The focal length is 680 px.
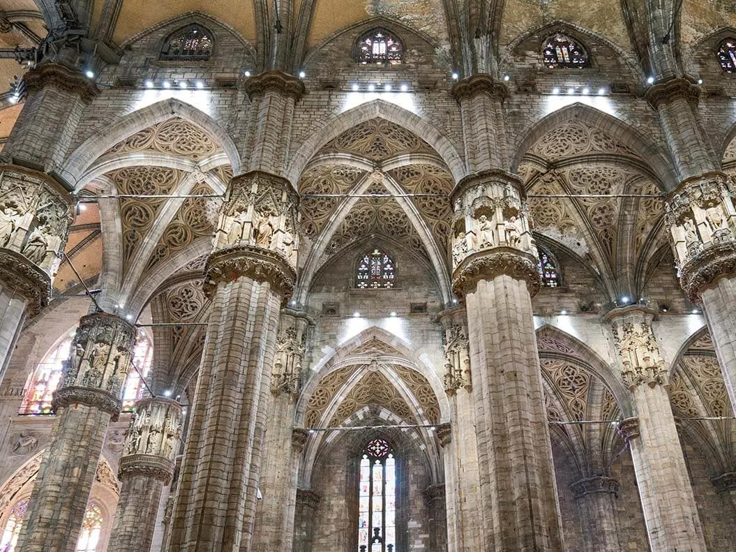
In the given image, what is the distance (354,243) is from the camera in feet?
73.5

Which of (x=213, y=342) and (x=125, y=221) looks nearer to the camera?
(x=213, y=342)

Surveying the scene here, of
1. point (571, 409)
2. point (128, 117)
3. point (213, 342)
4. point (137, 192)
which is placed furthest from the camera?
point (571, 409)

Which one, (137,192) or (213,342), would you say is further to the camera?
(137,192)

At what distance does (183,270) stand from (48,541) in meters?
8.70

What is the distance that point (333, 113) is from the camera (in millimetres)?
15889

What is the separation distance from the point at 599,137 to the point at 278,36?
8450mm

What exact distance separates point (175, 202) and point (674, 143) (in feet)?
42.3

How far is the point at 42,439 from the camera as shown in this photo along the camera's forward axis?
924 inches

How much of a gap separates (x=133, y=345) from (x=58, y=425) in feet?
10.1

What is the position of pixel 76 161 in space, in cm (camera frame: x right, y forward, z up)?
(-619, 1448, 243)

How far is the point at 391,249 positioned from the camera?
22.5 metres

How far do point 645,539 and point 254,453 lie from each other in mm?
17772

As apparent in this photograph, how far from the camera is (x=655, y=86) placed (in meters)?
15.8

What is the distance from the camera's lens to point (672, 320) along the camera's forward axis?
783 inches

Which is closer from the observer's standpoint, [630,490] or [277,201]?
[277,201]

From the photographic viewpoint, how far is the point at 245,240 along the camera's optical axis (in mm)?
12778

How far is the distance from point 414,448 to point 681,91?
15762 millimetres

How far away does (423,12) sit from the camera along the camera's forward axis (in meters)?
17.9

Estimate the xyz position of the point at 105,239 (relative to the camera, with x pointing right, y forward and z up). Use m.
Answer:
(-7.27, 18.91, 1.03)

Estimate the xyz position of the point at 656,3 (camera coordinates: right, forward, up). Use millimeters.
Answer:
(7157, 16809, 6758)

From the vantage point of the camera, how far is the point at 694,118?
15324 millimetres

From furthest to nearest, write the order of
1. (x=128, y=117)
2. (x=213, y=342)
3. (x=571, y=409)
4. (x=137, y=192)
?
(x=571, y=409) → (x=137, y=192) → (x=128, y=117) → (x=213, y=342)
